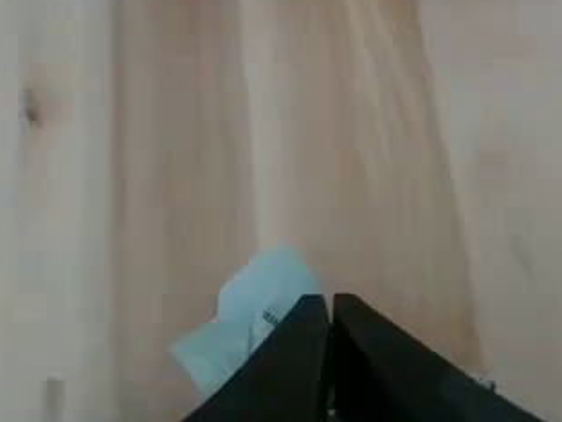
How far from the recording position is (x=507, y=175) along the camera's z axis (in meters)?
0.127

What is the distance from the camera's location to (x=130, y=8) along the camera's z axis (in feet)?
0.525

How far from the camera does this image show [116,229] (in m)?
0.140

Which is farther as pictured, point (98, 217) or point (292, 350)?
point (98, 217)

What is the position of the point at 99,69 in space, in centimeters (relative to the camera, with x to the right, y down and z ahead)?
(-4.8, -3.8, 15.6)

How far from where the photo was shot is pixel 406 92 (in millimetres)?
137

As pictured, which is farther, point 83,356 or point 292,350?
point 83,356

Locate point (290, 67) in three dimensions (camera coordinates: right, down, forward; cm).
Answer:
(0.2, -3.5, 14.5)

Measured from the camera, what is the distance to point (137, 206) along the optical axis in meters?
0.141

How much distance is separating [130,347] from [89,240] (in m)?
0.028

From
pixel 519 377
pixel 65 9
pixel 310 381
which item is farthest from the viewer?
pixel 65 9

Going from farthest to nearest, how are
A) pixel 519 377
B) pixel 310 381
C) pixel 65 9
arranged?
1. pixel 65 9
2. pixel 519 377
3. pixel 310 381

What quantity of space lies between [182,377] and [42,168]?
6.6 centimetres

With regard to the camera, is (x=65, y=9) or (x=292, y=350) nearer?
(x=292, y=350)

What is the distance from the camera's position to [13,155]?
0.152 m

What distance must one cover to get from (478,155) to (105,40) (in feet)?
0.333

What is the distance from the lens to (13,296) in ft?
0.459

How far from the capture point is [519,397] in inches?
4.47

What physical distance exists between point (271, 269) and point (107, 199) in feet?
0.149

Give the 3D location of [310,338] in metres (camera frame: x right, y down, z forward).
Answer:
(0.004, 0.019, 0.085)

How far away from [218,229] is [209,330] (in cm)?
2.3

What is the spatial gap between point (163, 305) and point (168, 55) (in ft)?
0.215

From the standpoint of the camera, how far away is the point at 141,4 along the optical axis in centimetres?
16.0
